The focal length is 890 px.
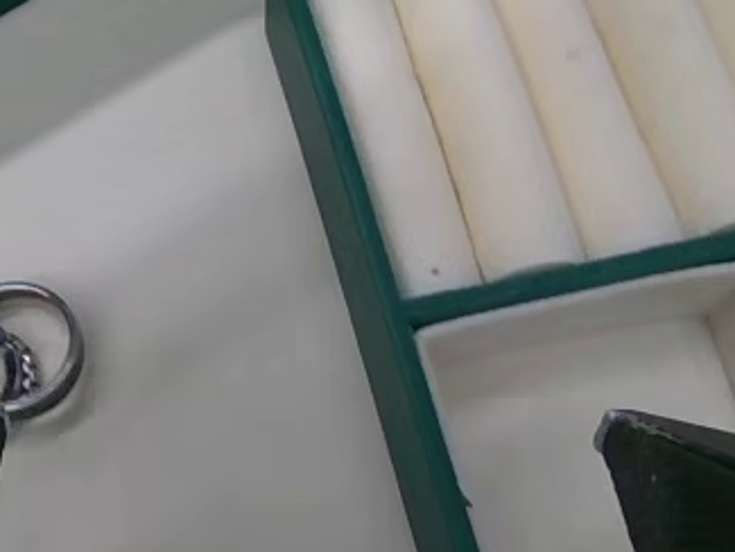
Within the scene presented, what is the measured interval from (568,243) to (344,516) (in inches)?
2.00

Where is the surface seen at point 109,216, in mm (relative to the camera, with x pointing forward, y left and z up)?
(139, 41, 10)

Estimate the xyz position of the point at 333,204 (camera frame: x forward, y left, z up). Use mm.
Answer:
(138, 5, 11)

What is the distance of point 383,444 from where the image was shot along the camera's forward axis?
130 mm

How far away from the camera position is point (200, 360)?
5.14 inches

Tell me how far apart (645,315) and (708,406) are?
0.054 ft

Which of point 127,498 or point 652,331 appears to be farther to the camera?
point 652,331

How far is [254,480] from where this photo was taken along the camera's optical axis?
124 millimetres

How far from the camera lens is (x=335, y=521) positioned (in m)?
0.12

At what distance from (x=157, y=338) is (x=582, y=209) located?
6.6 centimetres

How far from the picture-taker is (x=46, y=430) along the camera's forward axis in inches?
4.84

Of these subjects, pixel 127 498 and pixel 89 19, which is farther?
pixel 89 19

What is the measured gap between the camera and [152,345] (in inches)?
5.15

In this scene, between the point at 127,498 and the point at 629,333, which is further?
the point at 629,333

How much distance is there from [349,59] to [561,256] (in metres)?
0.04

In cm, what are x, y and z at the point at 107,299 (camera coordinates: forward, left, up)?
(13.3, 4.0, -0.4)

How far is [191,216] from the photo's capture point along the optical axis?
140 mm

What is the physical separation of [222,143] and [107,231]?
0.02 metres

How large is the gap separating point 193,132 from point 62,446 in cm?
5.6

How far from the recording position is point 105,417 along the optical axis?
4.92 inches

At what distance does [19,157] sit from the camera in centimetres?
14.1
